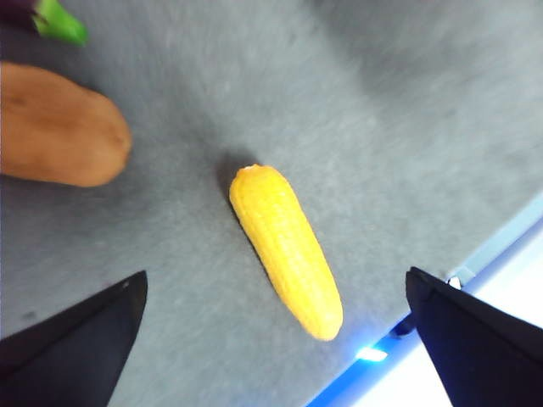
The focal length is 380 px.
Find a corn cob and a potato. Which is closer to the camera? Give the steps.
Corn cob: pixel (284, 249), depth ≈ 25.5 cm
Potato: pixel (59, 127), depth ≈ 19.8 cm
Comparison: 19.8 < 25.5
Answer: potato
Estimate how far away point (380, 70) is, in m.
0.37
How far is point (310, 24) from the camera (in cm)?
34.3
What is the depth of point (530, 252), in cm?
41.0
